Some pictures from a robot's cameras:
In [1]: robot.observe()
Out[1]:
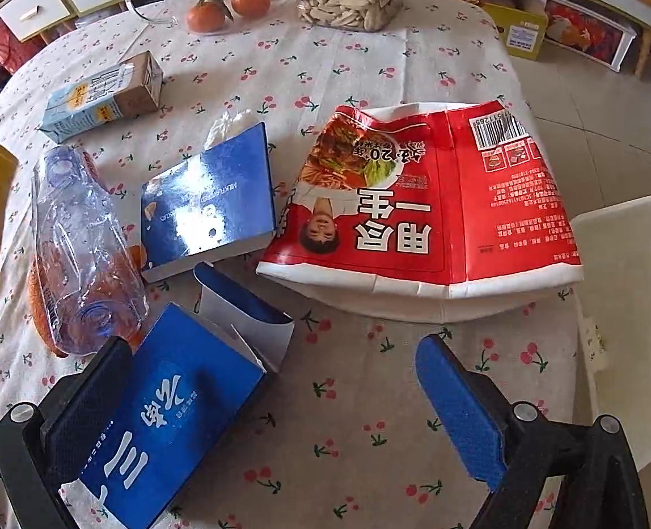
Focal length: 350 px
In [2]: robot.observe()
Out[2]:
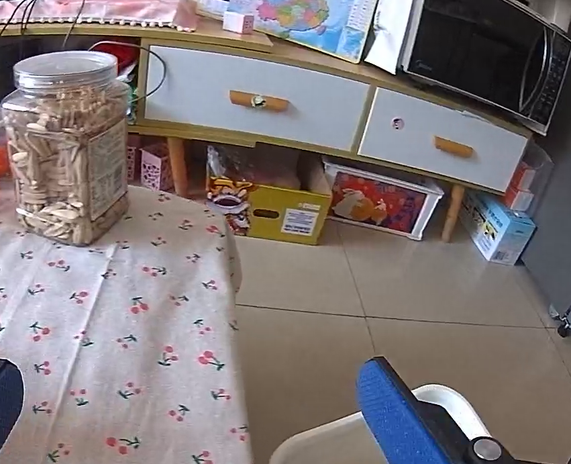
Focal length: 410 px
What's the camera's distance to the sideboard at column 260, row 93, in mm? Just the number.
844
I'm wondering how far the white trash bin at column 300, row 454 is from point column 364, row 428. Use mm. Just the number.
66
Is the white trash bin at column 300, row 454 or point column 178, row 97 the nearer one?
white trash bin at column 300, row 454
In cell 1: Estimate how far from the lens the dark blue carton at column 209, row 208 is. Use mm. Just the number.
158
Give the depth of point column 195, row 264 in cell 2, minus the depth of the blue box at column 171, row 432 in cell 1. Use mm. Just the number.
230
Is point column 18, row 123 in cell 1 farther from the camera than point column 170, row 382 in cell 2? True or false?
True
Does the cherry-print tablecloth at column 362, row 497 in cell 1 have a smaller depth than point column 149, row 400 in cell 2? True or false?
True
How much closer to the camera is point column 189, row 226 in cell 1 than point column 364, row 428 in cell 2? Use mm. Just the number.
168
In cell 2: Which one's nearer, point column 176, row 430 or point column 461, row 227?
point column 176, row 430
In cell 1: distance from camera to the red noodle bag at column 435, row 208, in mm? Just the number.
154
